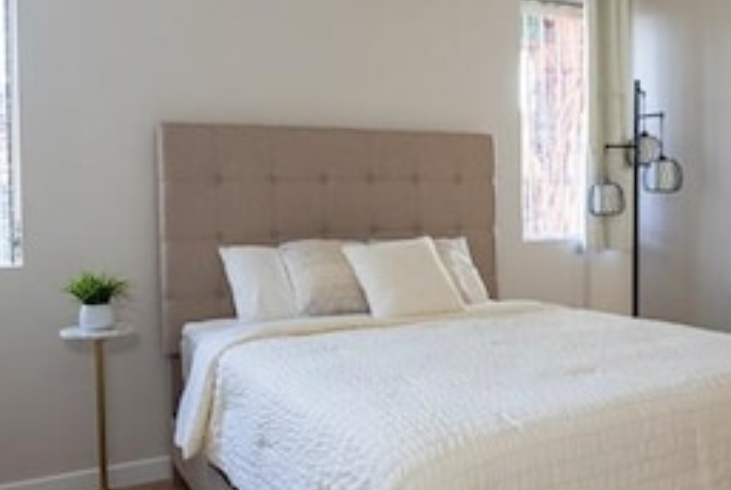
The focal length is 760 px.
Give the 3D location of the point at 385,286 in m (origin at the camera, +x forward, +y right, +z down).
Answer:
(3.06, 0.09, 0.16)

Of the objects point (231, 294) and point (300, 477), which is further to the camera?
point (231, 294)

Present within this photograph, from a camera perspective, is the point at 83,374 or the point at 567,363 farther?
the point at 83,374

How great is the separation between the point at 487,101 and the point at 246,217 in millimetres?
1525

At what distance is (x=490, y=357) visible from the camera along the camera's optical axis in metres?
2.24

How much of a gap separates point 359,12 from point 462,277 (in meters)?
1.39

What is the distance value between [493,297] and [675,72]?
172 cm

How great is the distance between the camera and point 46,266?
3.17 m

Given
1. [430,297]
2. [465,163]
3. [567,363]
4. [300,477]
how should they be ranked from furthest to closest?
1. [465,163]
2. [430,297]
3. [567,363]
4. [300,477]

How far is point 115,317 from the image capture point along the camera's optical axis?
10.3 ft

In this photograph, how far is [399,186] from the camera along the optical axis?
12.1ft

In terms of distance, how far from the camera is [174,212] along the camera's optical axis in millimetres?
3227

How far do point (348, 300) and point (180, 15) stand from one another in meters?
1.43

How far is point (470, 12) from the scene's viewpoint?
13.1 feet

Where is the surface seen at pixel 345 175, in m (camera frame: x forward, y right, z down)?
(3.55, -0.08, -0.33)

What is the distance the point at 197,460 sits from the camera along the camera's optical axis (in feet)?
9.14

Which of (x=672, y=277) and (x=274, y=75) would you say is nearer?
(x=274, y=75)

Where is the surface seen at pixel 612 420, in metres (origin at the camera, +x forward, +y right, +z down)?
(1.64, 0.55, 0.38)

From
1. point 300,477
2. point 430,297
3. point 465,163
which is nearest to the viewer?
point 300,477

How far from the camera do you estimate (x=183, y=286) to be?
3237mm

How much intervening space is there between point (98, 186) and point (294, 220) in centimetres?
82

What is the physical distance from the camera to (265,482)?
197 cm

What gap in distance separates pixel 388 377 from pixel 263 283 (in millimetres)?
1199
